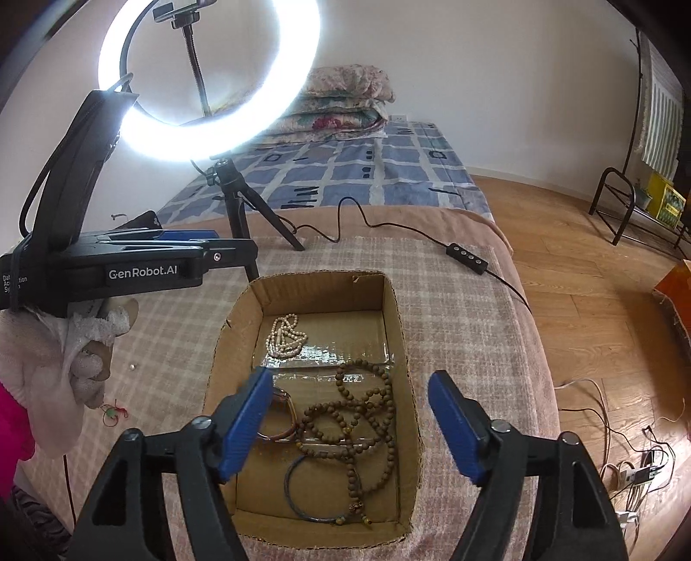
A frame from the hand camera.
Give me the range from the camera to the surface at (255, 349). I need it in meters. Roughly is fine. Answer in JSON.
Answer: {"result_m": 0.30}
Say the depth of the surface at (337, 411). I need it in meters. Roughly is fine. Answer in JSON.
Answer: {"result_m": 0.24}
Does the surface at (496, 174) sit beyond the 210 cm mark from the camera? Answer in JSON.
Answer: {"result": false}
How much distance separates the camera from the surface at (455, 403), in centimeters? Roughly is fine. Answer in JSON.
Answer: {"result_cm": 8}
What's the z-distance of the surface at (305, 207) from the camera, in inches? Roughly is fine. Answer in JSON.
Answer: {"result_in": 22}
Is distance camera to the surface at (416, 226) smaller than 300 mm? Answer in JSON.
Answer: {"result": false}
